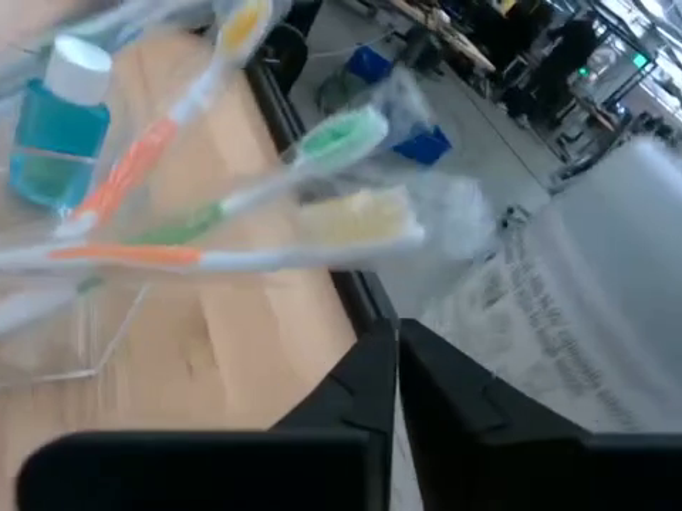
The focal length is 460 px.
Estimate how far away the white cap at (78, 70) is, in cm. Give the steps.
Physical size ≈ 2.6 cm
Edge pixels: (69, 99), (88, 43)
Size in pixels = √((88 - 69)² + (99 - 43)²) = 59 px
Distance = focal length × physical size / size in pixels = 460 × 2.6 / 59 = 20.3 cm
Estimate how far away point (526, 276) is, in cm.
14.3
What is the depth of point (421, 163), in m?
3.137
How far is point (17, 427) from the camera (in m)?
0.176
